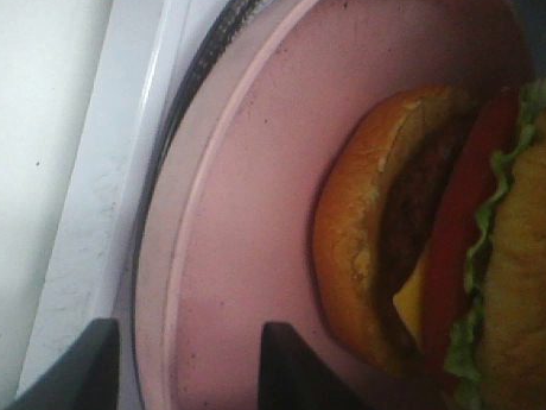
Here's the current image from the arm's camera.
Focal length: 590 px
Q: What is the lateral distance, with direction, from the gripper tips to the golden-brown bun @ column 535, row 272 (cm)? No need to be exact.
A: right 8
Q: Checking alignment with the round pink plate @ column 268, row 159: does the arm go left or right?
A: right
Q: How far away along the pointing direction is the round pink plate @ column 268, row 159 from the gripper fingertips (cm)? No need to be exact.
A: 7
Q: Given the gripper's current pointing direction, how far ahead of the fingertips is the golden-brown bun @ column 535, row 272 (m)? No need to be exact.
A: 0.02
